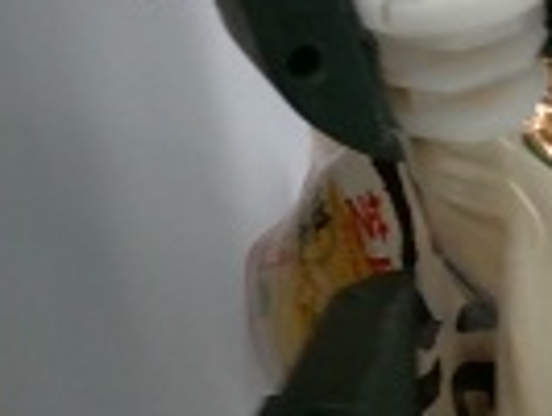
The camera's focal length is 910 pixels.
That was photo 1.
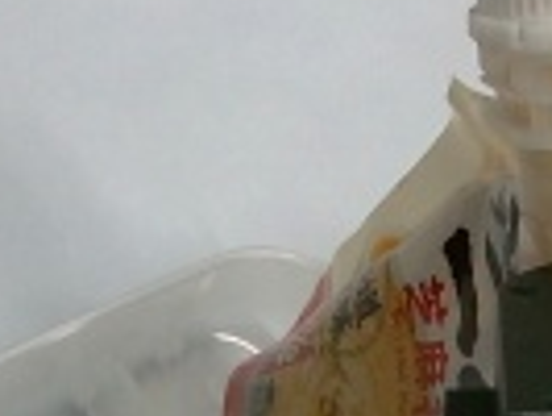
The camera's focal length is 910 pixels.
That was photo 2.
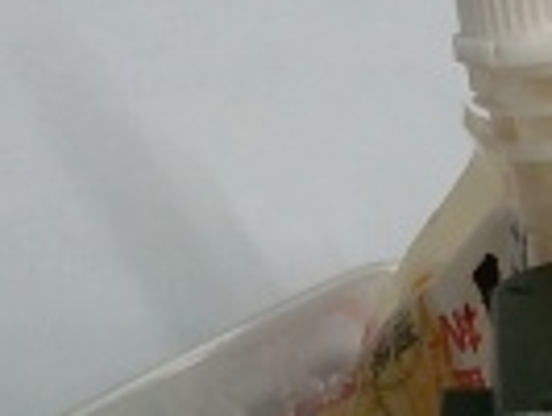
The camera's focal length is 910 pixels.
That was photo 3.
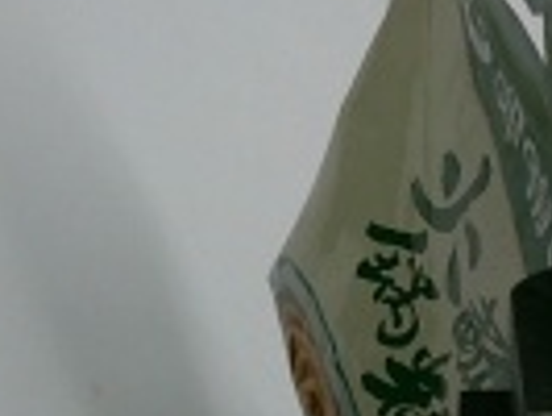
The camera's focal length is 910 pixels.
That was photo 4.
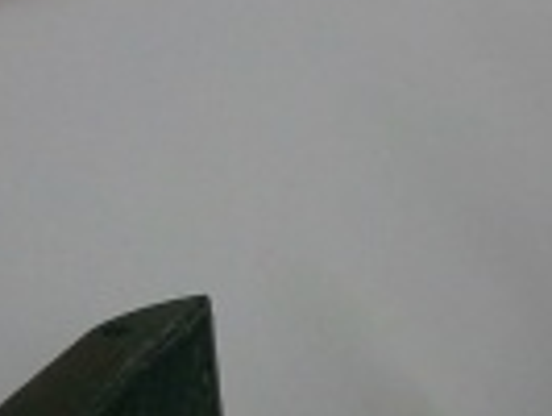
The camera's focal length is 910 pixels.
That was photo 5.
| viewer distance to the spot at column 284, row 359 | 0.14m |
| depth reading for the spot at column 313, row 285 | 0.14m |
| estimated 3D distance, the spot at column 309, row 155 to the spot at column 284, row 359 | 0.04m |
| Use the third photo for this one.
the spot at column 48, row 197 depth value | 0.24m |
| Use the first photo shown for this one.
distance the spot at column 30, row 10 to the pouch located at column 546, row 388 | 0.21m |
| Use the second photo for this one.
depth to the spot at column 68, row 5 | 0.31m |
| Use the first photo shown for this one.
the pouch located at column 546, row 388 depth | 0.08m |
